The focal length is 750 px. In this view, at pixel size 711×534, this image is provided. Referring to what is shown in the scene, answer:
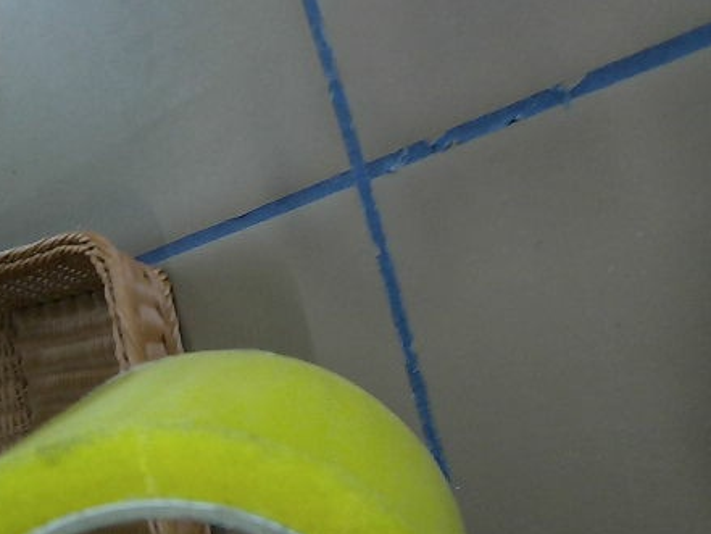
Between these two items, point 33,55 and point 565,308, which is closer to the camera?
point 565,308

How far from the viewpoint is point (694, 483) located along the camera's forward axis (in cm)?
34.9

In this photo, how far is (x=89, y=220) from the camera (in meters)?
0.572

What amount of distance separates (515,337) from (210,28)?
1.008 feet

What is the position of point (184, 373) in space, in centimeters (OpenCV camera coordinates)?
(-2.8, 1.8, 12.5)

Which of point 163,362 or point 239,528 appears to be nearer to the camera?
point 239,528

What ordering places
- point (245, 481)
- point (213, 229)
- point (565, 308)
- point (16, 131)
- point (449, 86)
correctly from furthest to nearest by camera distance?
1. point (16, 131)
2. point (213, 229)
3. point (449, 86)
4. point (565, 308)
5. point (245, 481)

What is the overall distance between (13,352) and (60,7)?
27.0cm

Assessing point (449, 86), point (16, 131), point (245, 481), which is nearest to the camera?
point (245, 481)

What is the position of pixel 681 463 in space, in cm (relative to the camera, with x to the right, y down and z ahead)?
(15.4, 9.3, 35.2)

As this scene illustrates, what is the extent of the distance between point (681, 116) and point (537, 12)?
9.2cm

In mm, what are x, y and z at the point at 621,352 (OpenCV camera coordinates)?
(130, 42, 365)

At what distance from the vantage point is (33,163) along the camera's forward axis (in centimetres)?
60.3

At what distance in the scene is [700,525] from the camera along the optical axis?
349mm

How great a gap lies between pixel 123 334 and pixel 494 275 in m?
0.221

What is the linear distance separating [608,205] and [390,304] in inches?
5.69

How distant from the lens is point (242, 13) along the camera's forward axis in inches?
19.97

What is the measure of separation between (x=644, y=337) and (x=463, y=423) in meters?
0.117

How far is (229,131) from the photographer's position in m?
0.514

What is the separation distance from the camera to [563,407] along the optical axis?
38.6 cm

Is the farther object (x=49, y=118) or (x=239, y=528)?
(x=49, y=118)

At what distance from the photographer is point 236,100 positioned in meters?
0.513

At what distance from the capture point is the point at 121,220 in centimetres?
55.6
